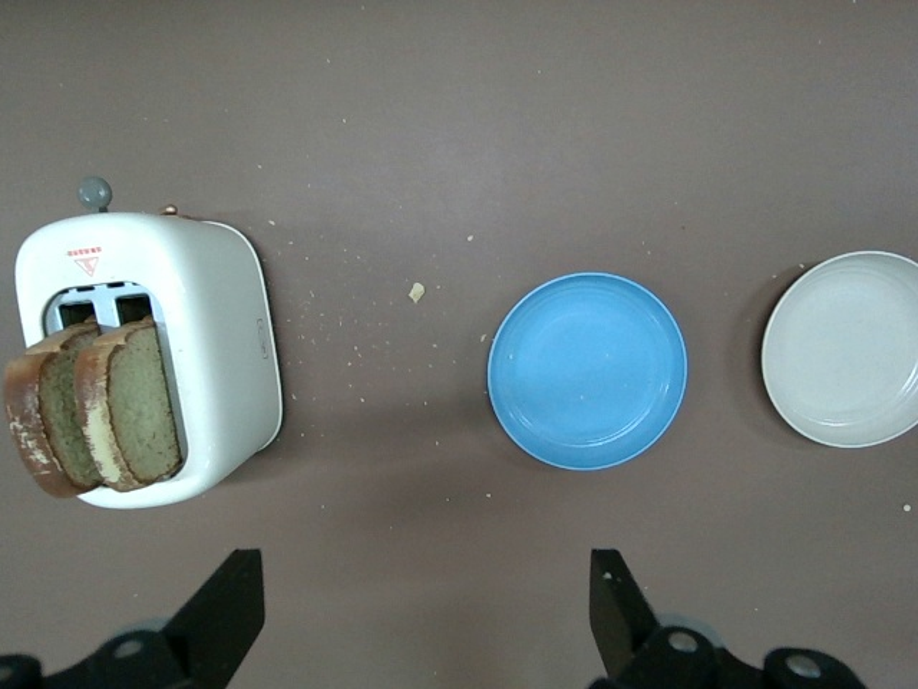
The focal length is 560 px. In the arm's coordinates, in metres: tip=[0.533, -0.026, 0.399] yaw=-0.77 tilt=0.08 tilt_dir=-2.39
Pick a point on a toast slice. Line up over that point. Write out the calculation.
Toast slice: pixel (46, 431)
Where the gripper would land: (454, 346)
Gap right in the picture: about -0.248 m
Gap up in the picture: about -0.010 m
Picture right, in the arm's axes = (cos(yaw), sin(yaw)) = (cos(-0.77), sin(-0.77)) = (0.718, -0.696)
Picture up, in the arm's axes = (-sin(yaw), cos(yaw)) = (0.696, 0.718)
Move = gap right * picture right + gap up * picture up = -0.248 * (0.718, -0.696) + (-0.010) * (0.696, 0.718) = (-0.185, 0.165) m
Target = tip + move = (0.533, -0.026) + (-0.185, 0.165) = (0.348, 0.139) m
Distance to move = sqrt((-0.185)^2 + 0.165^2) = 0.248 m
Lined up before moving (within 0.02 m)? 0.248 >= 0.02, so no
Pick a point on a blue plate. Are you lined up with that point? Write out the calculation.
Blue plate: pixel (588, 365)
Where the gripper would land: (454, 346)
Gap right in the picture: about 0.136 m
Gap up in the picture: about -0.021 m
Picture right, in the arm's axes = (cos(yaw), sin(yaw)) = (cos(-0.77), sin(-0.77)) = (0.718, -0.696)
Picture up, in the arm's axes = (-sin(yaw), cos(yaw)) = (0.696, 0.718)
Move = gap right * picture right + gap up * picture up = 0.136 * (0.718, -0.696) + (-0.021) * (0.696, 0.718) = (0.083, -0.110) m
Target = tip + move = (0.533, -0.026) + (0.083, -0.110) = (0.616, -0.136) m
Distance to move = sqrt(0.083^2 + (-0.110)^2) = 0.138 m
Lined up (within 0.02 m)? 0.138 >= 0.02, so no
